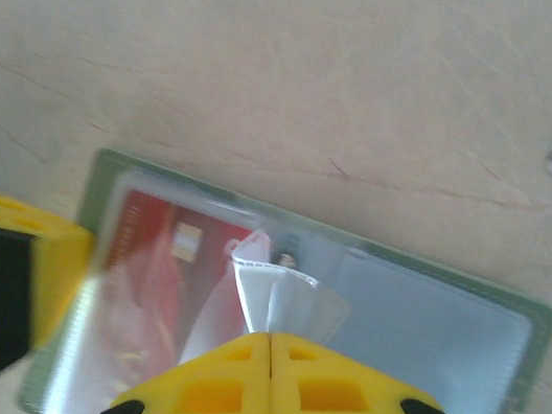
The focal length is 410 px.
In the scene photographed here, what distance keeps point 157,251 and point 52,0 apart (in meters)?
0.11

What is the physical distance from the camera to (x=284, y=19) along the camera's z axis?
0.14 meters

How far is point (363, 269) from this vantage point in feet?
0.45

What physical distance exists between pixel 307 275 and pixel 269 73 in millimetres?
71

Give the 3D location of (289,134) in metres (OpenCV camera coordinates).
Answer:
(0.004, -0.025, 0.142)

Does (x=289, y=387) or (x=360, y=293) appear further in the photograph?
(x=360, y=293)

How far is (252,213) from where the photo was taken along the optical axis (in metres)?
0.14

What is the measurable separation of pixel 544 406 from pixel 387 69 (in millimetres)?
118

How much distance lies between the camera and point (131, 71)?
151 millimetres

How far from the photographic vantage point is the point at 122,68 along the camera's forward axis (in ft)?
0.50

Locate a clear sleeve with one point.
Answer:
(263, 288)

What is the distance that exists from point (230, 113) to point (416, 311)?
0.298 feet

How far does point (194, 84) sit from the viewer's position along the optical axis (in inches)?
5.78

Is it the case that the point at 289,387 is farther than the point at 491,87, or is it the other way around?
the point at 491,87

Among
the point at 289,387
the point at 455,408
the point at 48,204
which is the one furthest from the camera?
the point at 48,204

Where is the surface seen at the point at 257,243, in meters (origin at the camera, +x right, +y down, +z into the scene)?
(-0.006, 0.012, 0.140)

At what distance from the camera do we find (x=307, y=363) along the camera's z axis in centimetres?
7.5

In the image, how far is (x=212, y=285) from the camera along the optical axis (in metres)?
0.14
